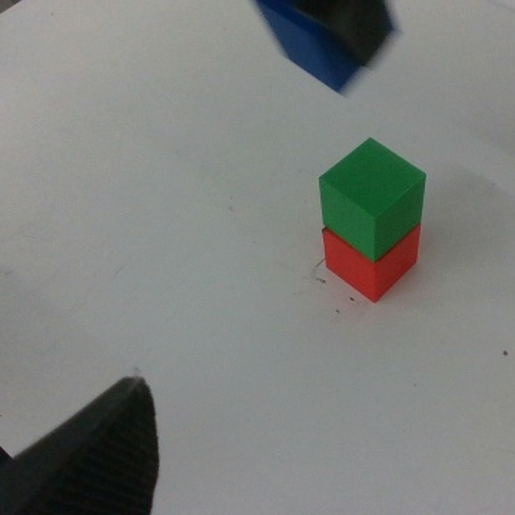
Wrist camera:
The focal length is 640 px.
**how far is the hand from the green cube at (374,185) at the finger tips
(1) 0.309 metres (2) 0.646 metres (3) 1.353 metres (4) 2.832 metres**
1

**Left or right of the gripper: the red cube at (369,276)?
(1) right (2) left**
1

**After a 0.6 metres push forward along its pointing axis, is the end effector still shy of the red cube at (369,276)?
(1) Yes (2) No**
2

